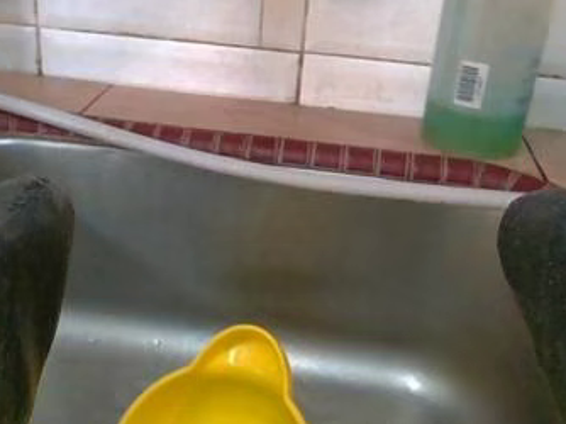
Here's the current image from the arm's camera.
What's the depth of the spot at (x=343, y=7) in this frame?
about 45.0 cm
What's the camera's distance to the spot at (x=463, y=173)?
about 40.8 cm
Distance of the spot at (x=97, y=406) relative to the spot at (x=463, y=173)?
about 26.2 cm
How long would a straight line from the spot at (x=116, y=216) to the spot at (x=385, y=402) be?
about 20.4 cm
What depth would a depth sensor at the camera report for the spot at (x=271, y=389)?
about 34.2 cm
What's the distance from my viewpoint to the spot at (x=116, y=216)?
about 42.6 cm
